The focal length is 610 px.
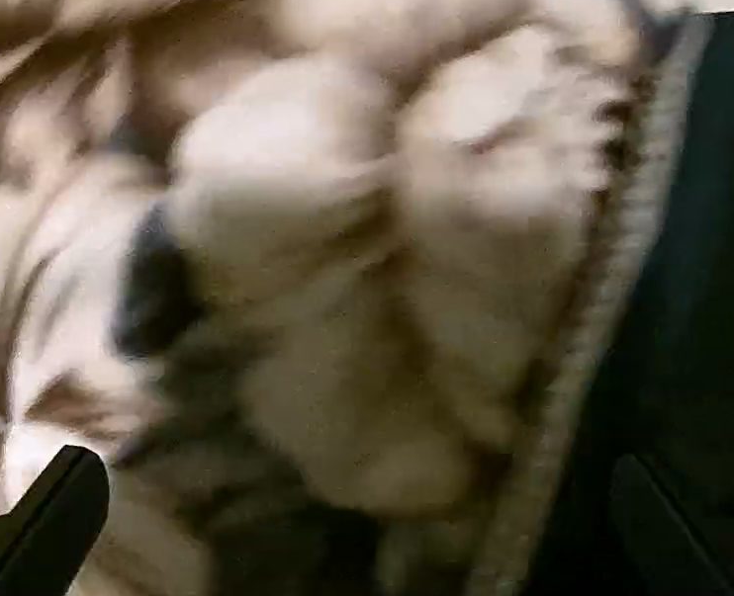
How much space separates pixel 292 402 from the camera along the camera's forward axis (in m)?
0.142

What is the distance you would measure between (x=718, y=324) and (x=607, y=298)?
0.034 meters

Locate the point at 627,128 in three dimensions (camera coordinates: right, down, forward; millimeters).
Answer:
(82, -52, 174)

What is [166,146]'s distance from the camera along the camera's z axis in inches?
5.42

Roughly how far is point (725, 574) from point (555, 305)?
0.100 metres

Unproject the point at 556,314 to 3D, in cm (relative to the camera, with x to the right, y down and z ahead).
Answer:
(5.2, 0.5, 16.3)

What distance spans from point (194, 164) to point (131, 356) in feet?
0.154

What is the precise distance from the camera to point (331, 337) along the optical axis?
0.145 meters

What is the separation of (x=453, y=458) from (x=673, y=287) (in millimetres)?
76

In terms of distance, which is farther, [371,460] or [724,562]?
[371,460]

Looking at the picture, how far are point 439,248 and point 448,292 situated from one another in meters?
0.011

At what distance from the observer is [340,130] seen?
0.482ft

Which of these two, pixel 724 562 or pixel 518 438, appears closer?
pixel 724 562

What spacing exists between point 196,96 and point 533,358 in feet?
0.362

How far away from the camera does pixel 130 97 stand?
13.4 centimetres

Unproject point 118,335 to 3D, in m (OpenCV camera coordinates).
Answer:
(-0.056, 0.009, 0.130)

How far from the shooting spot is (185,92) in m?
0.138

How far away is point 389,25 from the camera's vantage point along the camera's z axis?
0.501 ft

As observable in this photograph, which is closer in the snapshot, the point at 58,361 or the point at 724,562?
the point at 724,562

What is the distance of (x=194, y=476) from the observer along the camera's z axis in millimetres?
135

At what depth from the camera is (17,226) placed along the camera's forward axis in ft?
0.408
